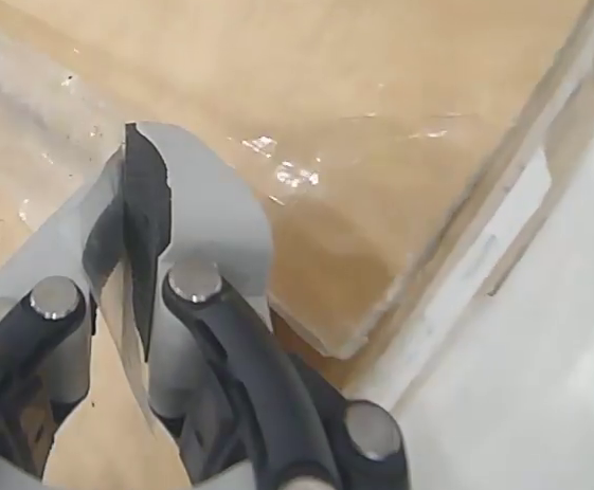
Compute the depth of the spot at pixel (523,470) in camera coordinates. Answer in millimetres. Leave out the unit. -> 270
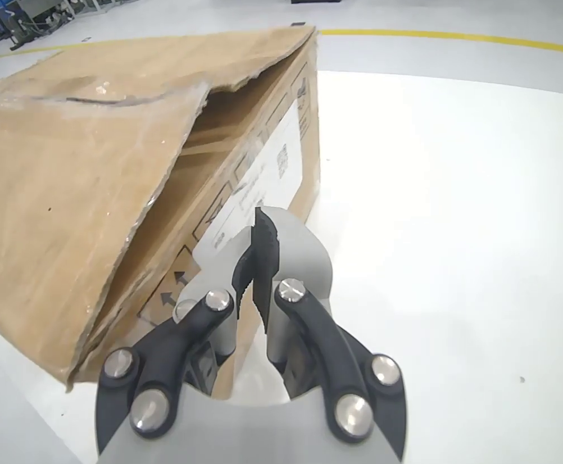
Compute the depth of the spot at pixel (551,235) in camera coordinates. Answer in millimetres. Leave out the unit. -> 244
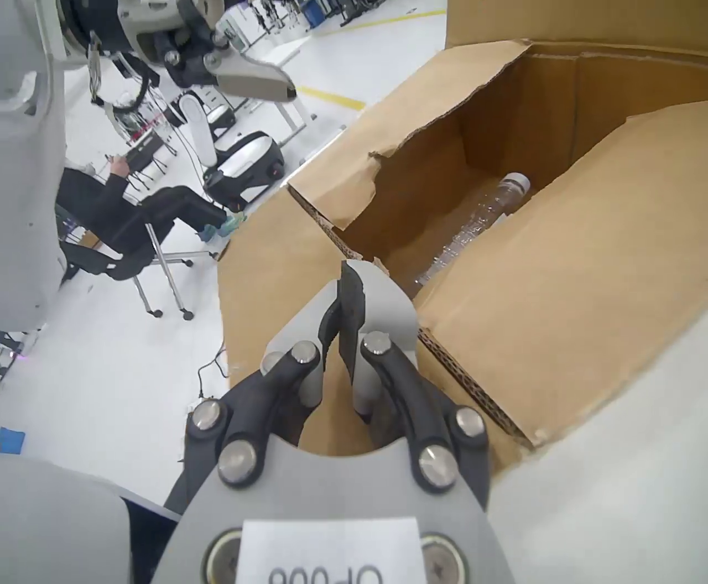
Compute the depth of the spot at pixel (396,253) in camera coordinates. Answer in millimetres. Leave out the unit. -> 360
